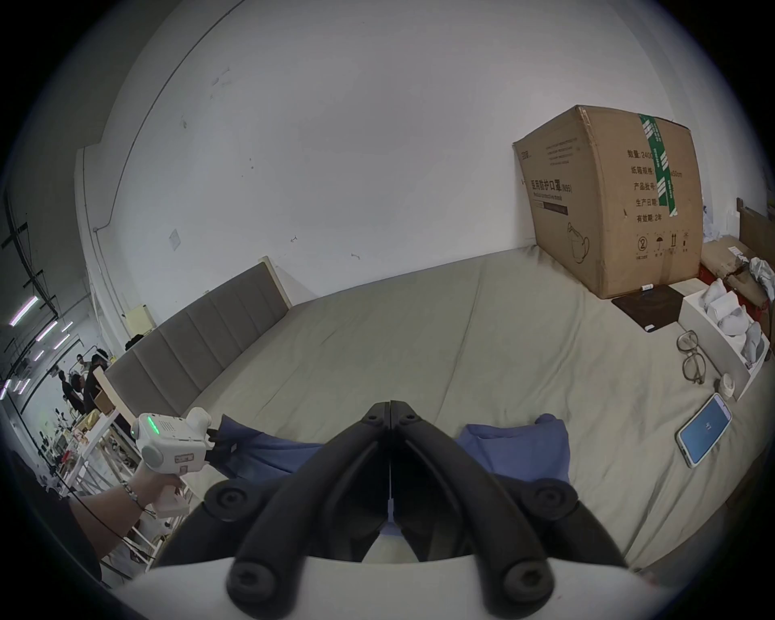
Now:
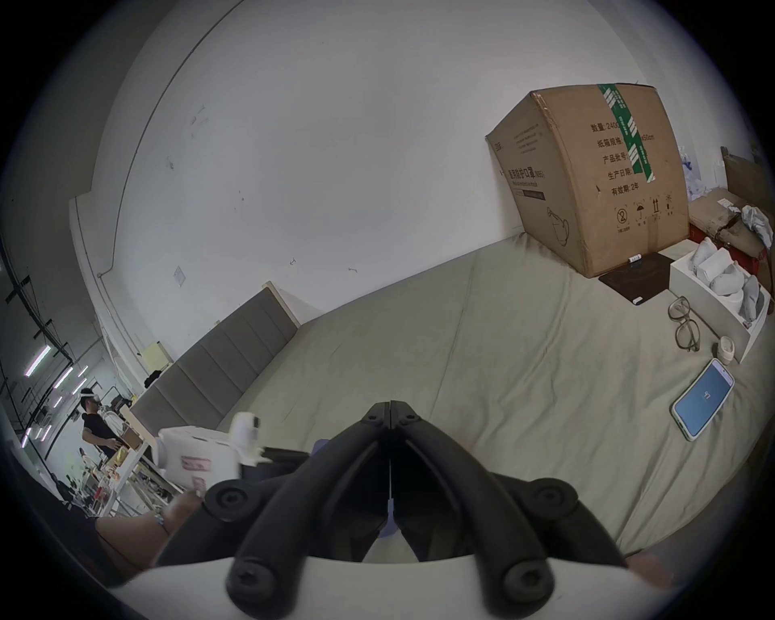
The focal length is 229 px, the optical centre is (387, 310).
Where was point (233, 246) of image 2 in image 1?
[234, 215]
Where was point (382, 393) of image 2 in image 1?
[381, 390]
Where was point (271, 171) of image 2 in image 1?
[287, 143]
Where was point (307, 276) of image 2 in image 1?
[307, 256]
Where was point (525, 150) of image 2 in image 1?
[555, 163]
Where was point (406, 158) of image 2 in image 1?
[430, 151]
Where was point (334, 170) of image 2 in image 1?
[353, 150]
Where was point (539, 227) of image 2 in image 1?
[554, 241]
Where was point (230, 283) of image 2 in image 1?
[225, 253]
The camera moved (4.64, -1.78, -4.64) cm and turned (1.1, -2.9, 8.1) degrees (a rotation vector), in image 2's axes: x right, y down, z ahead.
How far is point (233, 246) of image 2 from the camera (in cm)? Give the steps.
Same point in image 1: (234, 215)
Lens distortion: too large to triangulate
Estimated depth: about 135.8 cm
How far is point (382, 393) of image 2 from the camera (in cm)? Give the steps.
Same point in image 1: (381, 390)
Lens distortion: small
Corrected for the turn = (381, 390) rotated by (-1.1, 2.9, -8.1) degrees = (404, 394)
Disparity in x = 404 - 382 = 22 px
Pixels from centre = 404 - 387 = 17 px
Depth = (focal length * move right - pixels from centre * move ahead) / disparity = (229 * 4.64 - 17 * (-4.64)) / 22 = (1062.56 - (-78.88)) / 22 = 1141.44 / 22 = 51.9 cm
